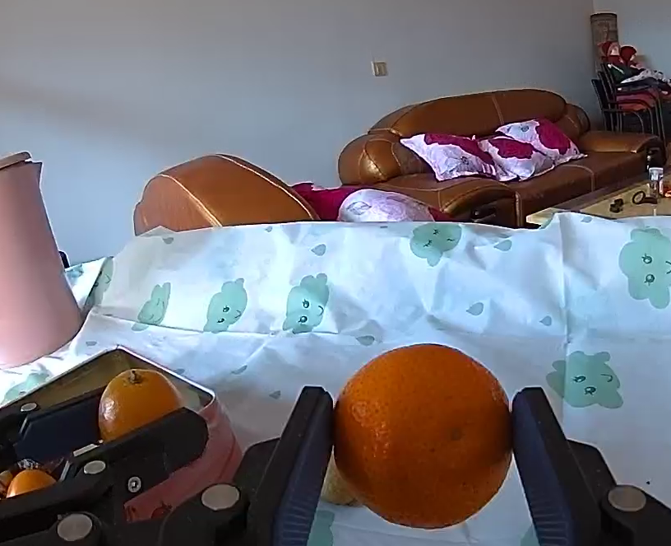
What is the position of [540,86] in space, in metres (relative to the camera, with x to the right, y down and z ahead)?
(1.603, -1.506, 3.611)

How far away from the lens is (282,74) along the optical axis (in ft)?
8.78

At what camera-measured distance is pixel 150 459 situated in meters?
0.14

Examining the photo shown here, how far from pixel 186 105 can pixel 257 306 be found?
2293 millimetres

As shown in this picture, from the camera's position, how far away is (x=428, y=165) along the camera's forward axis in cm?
259.7

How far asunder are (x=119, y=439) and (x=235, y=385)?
221mm

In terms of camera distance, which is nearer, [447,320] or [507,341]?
[507,341]

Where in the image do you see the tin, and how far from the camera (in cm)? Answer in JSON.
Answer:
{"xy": [203, 394], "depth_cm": 27.5}

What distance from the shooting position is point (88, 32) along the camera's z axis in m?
2.12

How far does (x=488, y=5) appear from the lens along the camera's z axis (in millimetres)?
3244

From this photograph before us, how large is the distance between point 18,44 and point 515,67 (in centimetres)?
335.8

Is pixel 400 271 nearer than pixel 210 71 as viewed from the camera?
Yes

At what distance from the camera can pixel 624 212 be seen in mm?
1553

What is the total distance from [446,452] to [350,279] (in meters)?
0.34

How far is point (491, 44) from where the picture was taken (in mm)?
3321

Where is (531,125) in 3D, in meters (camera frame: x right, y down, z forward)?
(1.239, -0.957, 2.974)

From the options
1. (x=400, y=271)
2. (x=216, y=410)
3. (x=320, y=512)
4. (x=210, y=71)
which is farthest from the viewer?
(x=210, y=71)

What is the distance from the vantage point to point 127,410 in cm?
15.9
